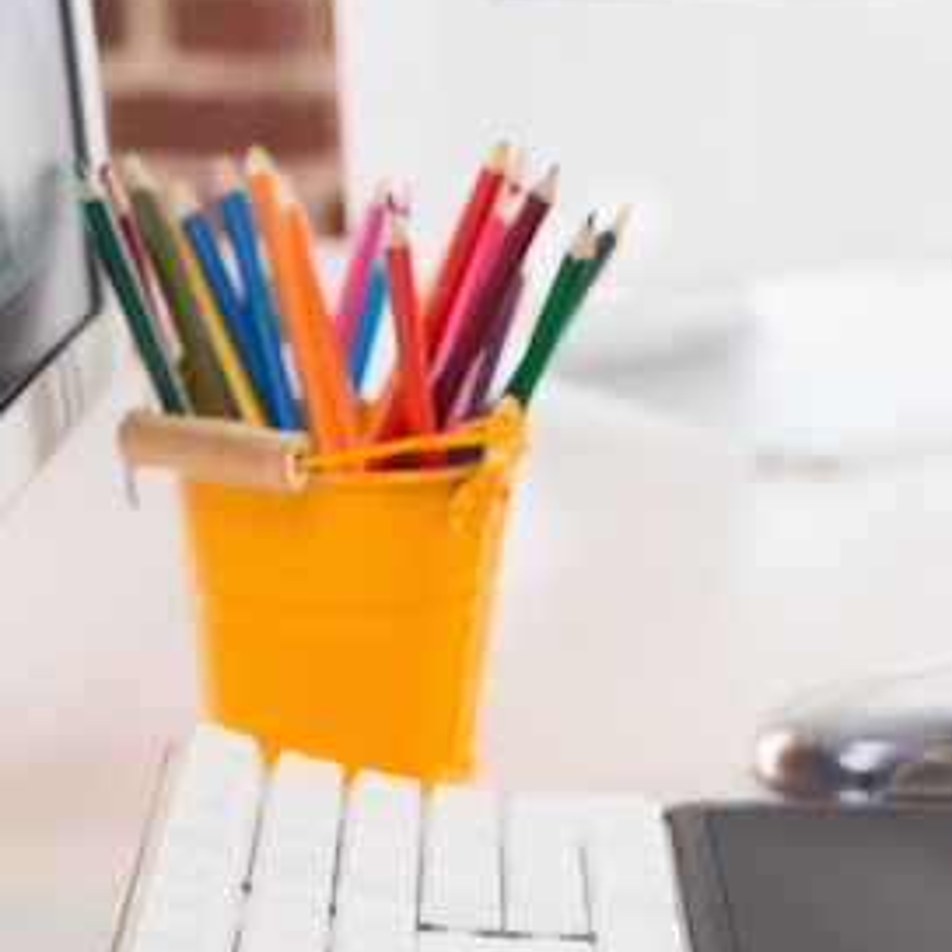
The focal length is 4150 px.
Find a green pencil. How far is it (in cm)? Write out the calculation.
Location: (180, 295)
Opposite edges: (131, 159), (222, 414)
Size in the image = √((222 - 131)² + (414 - 159)²) = 271 px
Actual size ≈ 7.4 cm
Depth = focal length · actual size / size in the image = 4150 · 7.4 / 271 = 113.3 cm
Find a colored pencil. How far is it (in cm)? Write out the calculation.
Location: (302, 306)
Opposite edges: (257, 148), (341, 449)
Size in the image = √((341 - 257)² + (449 - 148)²) = 313 px
Actual size ≈ 8.6 cm
Depth = focal length · actual size / size in the image = 4150 · 8.6 / 313 = 114.0 cm
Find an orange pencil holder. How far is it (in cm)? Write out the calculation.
Location: (341, 582)
Opposite edges: (152, 414), (474, 754)
Size in the image = √((474 - 152)² + (754 - 414)²) = 468 px
Actual size ≈ 12.9 cm
Depth = focal length · actual size / size in the image = 4150 · 12.9 / 468 = 114.4 cm
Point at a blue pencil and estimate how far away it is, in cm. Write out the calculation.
Location: (257, 302)
Opposite edges: (225, 162), (288, 428)
Size in the image = √((288 - 225)² + (428 - 162)²) = 273 px
Actual size ≈ 7.5 cm
Depth = focal length · actual size / size in the image = 4150 · 7.5 / 273 = 114.0 cm
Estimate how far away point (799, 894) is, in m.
1.071
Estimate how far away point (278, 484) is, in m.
1.111
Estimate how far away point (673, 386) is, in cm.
159.0
